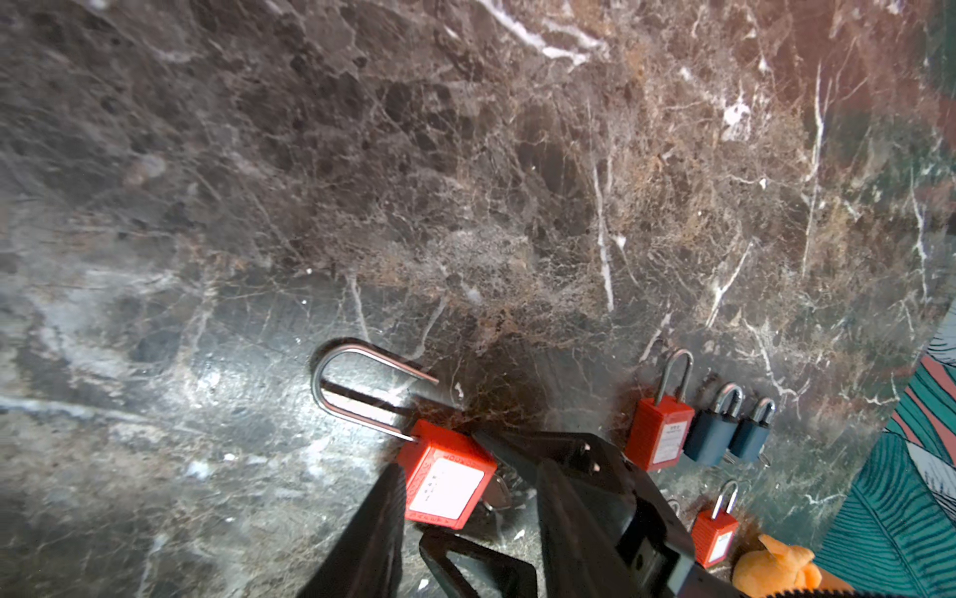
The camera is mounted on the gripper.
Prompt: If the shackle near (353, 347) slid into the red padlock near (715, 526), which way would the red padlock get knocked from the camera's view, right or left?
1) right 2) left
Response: 1) right

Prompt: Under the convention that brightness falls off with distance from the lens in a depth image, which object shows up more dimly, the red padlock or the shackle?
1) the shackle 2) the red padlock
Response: 2) the red padlock

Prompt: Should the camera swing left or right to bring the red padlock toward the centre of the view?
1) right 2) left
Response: 1) right

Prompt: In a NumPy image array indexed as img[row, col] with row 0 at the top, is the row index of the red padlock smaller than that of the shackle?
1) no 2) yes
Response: 1) no

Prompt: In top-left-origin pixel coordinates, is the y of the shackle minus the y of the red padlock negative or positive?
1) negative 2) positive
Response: 1) negative

